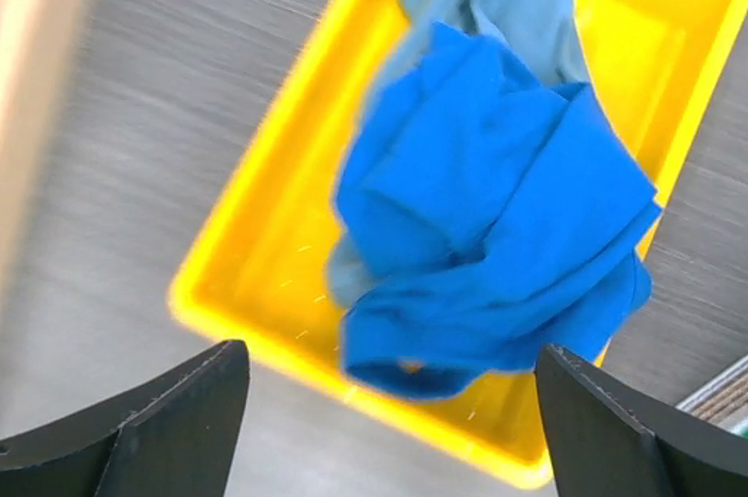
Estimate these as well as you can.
The fabric at (x=495, y=205) width? Roughly is fine.
roughly 18 cm

Estimate the distance from the camera to the fabric at (x=495, y=205). Roughly is fine.
roughly 31 cm

Next, the distance between the yellow tray at (x=661, y=2) and the fabric at (x=495, y=205). Roughly is fine.
roughly 24 cm

